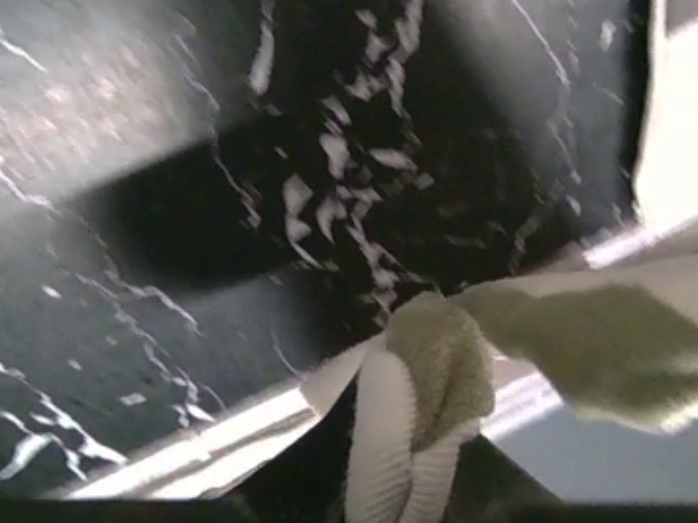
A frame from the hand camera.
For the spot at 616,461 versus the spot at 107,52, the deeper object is the spot at 616,461.
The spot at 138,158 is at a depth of 21.8 centimetres.
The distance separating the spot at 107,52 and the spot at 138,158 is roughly 3.1 centimetres.
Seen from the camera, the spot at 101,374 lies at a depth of 25.7 centimetres.
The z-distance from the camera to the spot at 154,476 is 29.5 centimetres.
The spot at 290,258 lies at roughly 25.8 centimetres from the camera.
